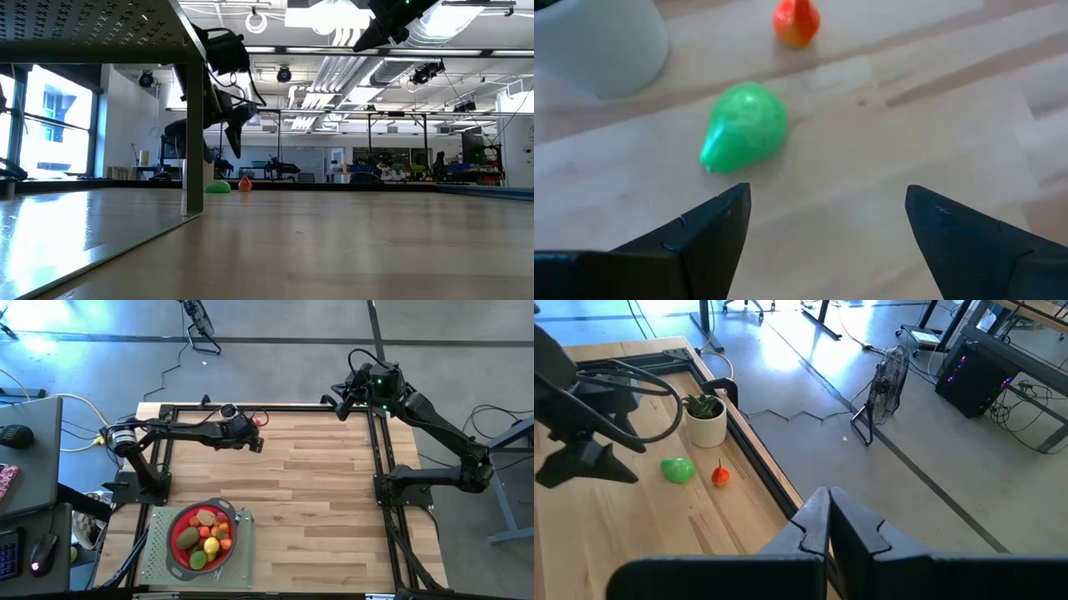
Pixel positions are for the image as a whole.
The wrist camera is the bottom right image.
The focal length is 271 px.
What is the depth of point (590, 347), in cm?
68.0
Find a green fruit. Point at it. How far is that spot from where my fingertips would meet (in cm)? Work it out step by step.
Where the fingertips would meet: at (832, 496), depth ≈ 10.9 cm
Green fruit: at (677, 470), depth ≈ 46.8 cm
Ahead = object depth - fingertip depth = 46.8 - 10.9 = 35.9 cm
Right of the fingertips ≈ -23.4 cm
Down from the fingertips ≈ 1.6 cm
Straight-line distance = √(ahead² + right² + down²) = √(35.9² + (-23.4)² + 1.6²) = 42.9 cm
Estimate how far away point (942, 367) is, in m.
2.928
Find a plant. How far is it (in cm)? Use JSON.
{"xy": [705, 414], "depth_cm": 50.3}
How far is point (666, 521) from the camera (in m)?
0.420
